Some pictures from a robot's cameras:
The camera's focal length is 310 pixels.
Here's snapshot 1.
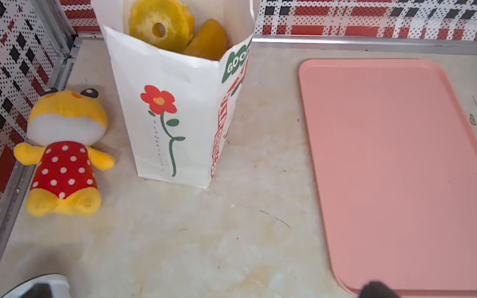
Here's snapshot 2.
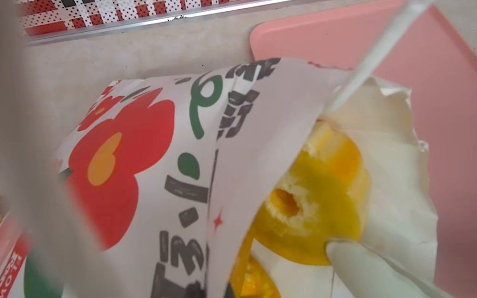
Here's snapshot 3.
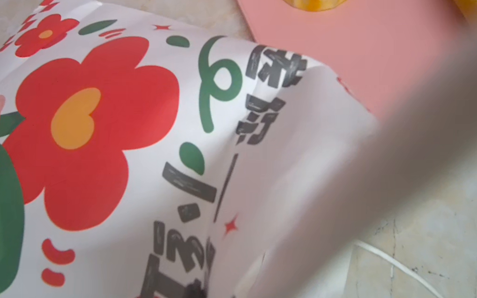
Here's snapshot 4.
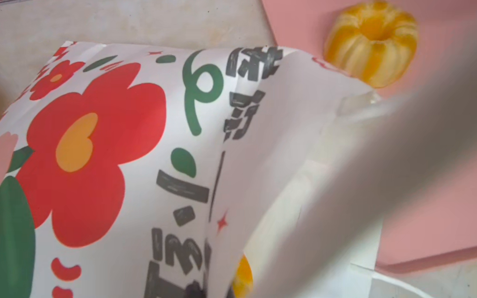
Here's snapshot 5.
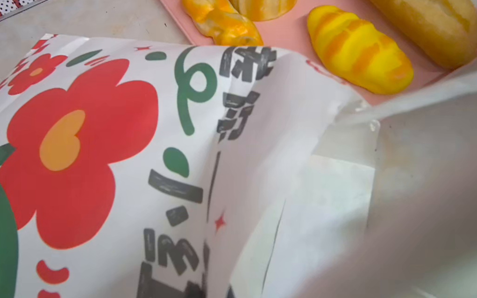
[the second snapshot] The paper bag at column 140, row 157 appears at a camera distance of 15.3 cm.
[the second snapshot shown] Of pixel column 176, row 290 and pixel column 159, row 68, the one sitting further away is pixel column 159, row 68.
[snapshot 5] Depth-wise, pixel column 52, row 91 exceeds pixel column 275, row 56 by 2.4 cm.
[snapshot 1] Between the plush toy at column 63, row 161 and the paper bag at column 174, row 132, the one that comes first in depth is the paper bag.
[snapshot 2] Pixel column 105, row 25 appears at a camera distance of 48.3 cm.
